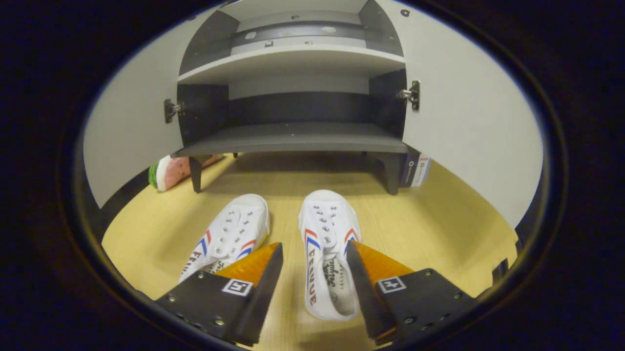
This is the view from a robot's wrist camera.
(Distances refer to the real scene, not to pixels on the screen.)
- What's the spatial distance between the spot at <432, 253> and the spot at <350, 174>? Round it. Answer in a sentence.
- Measured point to point, the spot at <432, 253> and the spot at <350, 174> are 0.28 metres apart.
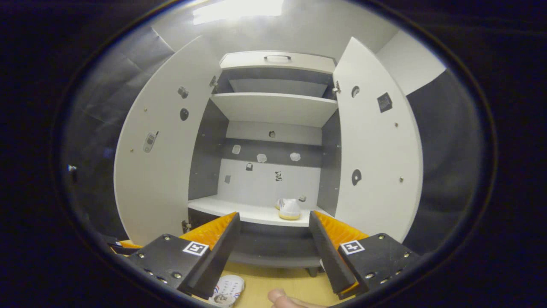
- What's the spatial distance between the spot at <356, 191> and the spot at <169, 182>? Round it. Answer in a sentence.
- Measured point to point, the spot at <356, 191> and the spot at <169, 182> are 0.46 metres apart.
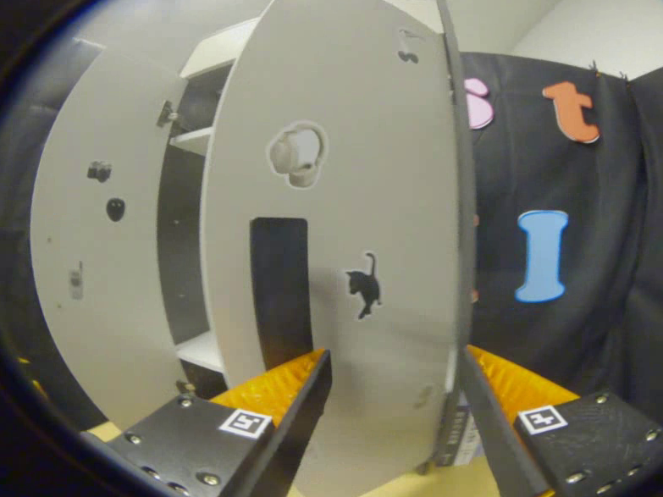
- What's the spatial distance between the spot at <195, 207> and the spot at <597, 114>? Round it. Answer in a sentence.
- Measured point to point, the spot at <195, 207> and the spot at <597, 114> are 1.23 metres apart.
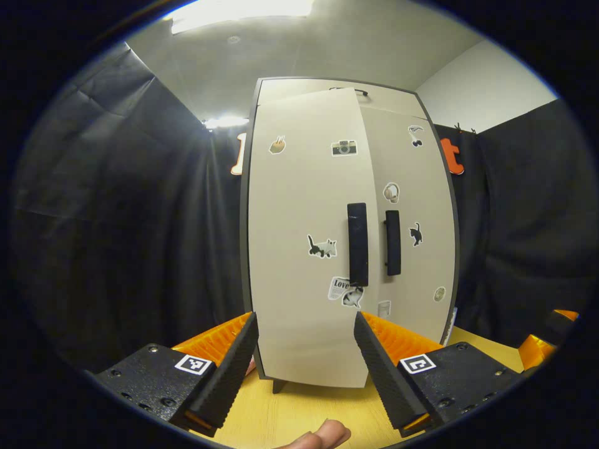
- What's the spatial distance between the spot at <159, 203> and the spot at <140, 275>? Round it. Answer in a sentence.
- Measured point to point, the spot at <159, 203> and the spot at <140, 275> are 0.28 metres apart.
